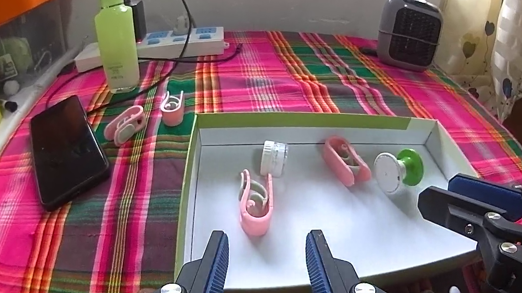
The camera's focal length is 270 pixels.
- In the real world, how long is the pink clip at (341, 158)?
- Roughly 4.7 cm.
